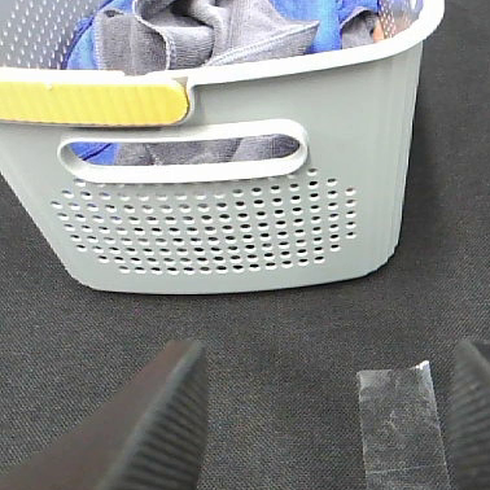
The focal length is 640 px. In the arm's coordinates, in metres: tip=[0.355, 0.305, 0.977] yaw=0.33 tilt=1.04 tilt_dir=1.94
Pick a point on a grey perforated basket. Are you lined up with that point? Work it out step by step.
Grey perforated basket: at (230, 214)
Where the gripper would land if lowered vertically: below the image
Offset right in the image ≈ -0.062 m
Offset up in the image ≈ 0.174 m
Image right, in the arm's axes = (cos(yaw), sin(yaw)) = (cos(0.33), sin(0.33)) = (0.946, 0.324)
Image up, in the arm's axes = (-sin(yaw), cos(yaw)) = (-0.324, 0.946)
Move = offset right × image right + offset up × image up = -0.062 × (0.946, 0.324) + 0.174 × (-0.324, 0.946) = (-0.115, 0.145) m
Target = tip + move = (0.355, 0.305) + (-0.115, 0.145) = (0.240, 0.450) m
Length of the move = √((-0.115)² + 0.145²) = 0.185 m
Lined up (within 0.02 m)? 0.185 ≥ 0.02, so no
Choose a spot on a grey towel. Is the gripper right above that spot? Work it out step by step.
Grey towel: at (209, 8)
Where the gripper would land if lowered vertically: below the image
Offset right in the image ≈ -0.079 m
Offset up in the image ≈ 0.304 m
Image right, in the arm's axes = (cos(yaw), sin(yaw)) = (cos(0.33), sin(0.33)) = (0.946, 0.324)
Image up, in the arm's axes = (-sin(yaw), cos(yaw)) = (-0.324, 0.946)
Move = offset right × image right + offset up × image up = -0.079 × (0.946, 0.324) + 0.304 × (-0.324, 0.946) = (-0.173, 0.262) m
Target = tip + move = (0.355, 0.305) + (-0.173, 0.262) = (0.182, 0.567) m
Length of the move = √((-0.173)² + 0.262²) = 0.314 m
Lined up (within 0.02 m)? 0.314 ≥ 0.02, so no
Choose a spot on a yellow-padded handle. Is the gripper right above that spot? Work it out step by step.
Yellow-padded handle: at (61, 92)
Where the gripper would land if lowered vertically: below the image
Offset right in the image ≈ -0.120 m
Offset up in the image ≈ 0.170 m
Image right, in the arm's axes = (cos(yaw), sin(yaw)) = (cos(0.33), sin(0.33)) = (0.946, 0.324)
Image up, in the arm's axes = (-sin(yaw), cos(yaw)) = (-0.324, 0.946)
Move = offset right × image right + offset up × image up = -0.120 × (0.946, 0.324) + 0.170 × (-0.324, 0.946) = (-0.169, 0.122) m
Target = tip + move = (0.355, 0.305) + (-0.169, 0.122) = (0.186, 0.427) m
Length of the move = √((-0.169)² + 0.122²) = 0.208 m
Lined up (within 0.02 m)? 0.208 ≥ 0.02, so no
